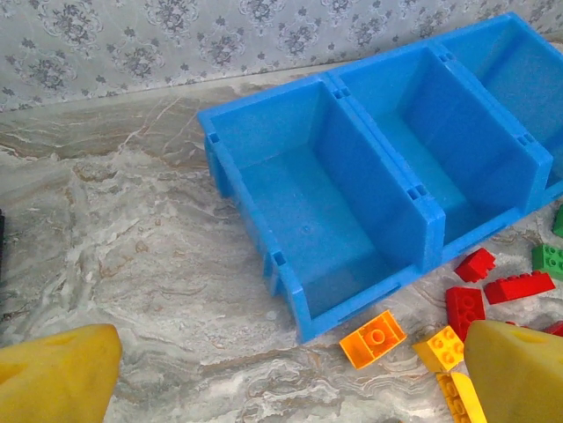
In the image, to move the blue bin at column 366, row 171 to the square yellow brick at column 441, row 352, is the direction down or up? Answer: down
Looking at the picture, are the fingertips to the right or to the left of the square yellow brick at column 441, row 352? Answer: left
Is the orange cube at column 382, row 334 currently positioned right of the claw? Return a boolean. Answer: true
